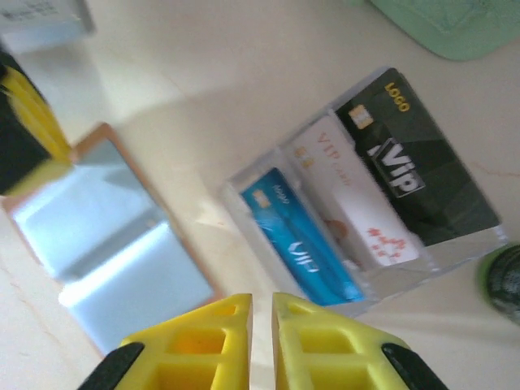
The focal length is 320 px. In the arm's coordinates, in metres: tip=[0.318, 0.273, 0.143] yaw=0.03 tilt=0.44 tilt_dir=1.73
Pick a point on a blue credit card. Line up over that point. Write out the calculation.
Blue credit card: pixel (300, 249)
Going straight down, the gripper lands at: (272, 244)
Offset right in the image ≈ 0.016 m
Offset up in the image ≈ 0.000 m
Image right, in the arm's axes = (cos(yaw), sin(yaw)) = (cos(0.03), sin(0.03)) = (1.000, 0.030)
Image up, in the arm's axes = (-sin(yaw), cos(yaw)) = (-0.030, 1.000)
Move = offset right × image right + offset up × image up = 0.016 × (1.000, 0.030) + 0.000 × (-0.030, 1.000) = (0.016, 0.000) m
Target = tip + move = (0.318, 0.273) + (0.016, 0.000) = (0.334, 0.273) m
Length of the move = √(0.016² + 0.000²) = 0.016 m
Lined up already (within 0.02 m)? 0.016 < 0.02, so yes
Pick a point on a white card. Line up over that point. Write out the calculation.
White card: pixel (357, 206)
Going straight down, the gripper lands at: (272, 244)
Offset right in the image ≈ 0.046 m
Offset up in the image ≈ 0.026 m
Image right, in the arm's axes = (cos(yaw), sin(yaw)) = (cos(0.03), sin(0.03)) = (1.000, 0.030)
Image up, in the arm's axes = (-sin(yaw), cos(yaw)) = (-0.030, 1.000)
Move = offset right × image right + offset up × image up = 0.046 × (1.000, 0.030) + 0.026 × (-0.030, 1.000) = (0.045, 0.027) m
Target = tip + move = (0.318, 0.273) + (0.045, 0.027) = (0.363, 0.300) m
Length of the move = √(0.045² + 0.027²) = 0.052 m
Lined up already (within 0.02 m)? 0.052 ≥ 0.02, so no
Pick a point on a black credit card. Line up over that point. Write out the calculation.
Black credit card: pixel (415, 159)
Going straight down, the gripper lands at: (272, 244)
Offset right in the image ≈ 0.071 m
Offset up in the image ≈ 0.050 m
Image right, in the arm's axes = (cos(yaw), sin(yaw)) = (cos(0.03), sin(0.03)) = (1.000, 0.030)
Image up, in the arm's axes = (-sin(yaw), cos(yaw)) = (-0.030, 1.000)
Move = offset right × image right + offset up × image up = 0.071 × (1.000, 0.030) + 0.050 × (-0.030, 1.000) = (0.069, 0.052) m
Target = tip + move = (0.318, 0.273) + (0.069, 0.052) = (0.387, 0.325) m
Length of the move = √(0.069² + 0.052²) = 0.086 m
Lined up already (within 0.02 m)? 0.086 ≥ 0.02, so no
